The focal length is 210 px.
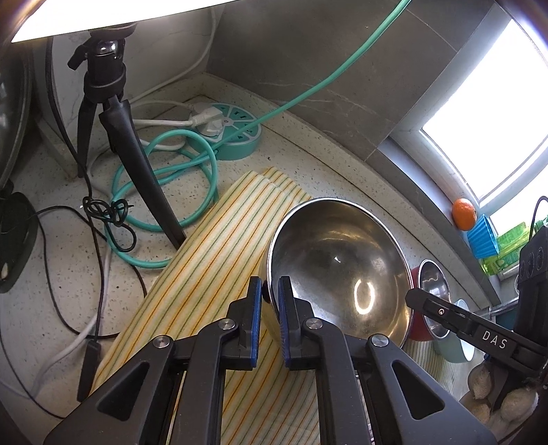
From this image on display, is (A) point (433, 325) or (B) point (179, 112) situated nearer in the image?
(A) point (433, 325)

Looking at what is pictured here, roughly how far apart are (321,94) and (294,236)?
0.267 m

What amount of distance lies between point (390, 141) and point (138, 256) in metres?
0.483

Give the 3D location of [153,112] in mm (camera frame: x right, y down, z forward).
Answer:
(-193, -180, 270)

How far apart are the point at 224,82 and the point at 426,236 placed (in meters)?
0.521

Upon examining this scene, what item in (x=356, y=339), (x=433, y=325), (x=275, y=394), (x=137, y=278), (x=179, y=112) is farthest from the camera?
(x=179, y=112)

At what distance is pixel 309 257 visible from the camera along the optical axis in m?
0.179

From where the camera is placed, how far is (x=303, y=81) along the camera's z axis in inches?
11.62

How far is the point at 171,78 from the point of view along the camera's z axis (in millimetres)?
263

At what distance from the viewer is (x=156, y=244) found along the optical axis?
20.0 centimetres

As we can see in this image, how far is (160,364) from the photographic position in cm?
5.2

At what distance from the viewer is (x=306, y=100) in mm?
319

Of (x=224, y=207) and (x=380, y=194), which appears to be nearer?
(x=224, y=207)

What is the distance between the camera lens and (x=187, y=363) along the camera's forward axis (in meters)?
0.063

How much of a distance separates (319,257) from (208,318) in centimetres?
10.9

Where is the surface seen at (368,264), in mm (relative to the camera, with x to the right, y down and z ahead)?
(93, 41, 191)

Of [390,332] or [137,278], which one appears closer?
[390,332]

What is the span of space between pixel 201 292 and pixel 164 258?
2.58 inches

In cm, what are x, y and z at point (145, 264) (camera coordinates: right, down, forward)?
(-12.1, 3.9, 17.0)

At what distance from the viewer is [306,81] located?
29.2 centimetres

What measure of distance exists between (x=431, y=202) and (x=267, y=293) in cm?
40.1

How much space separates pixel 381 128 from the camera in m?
0.298

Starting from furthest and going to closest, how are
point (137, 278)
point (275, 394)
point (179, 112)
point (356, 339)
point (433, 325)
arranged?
point (179, 112) > point (433, 325) > point (137, 278) > point (275, 394) > point (356, 339)
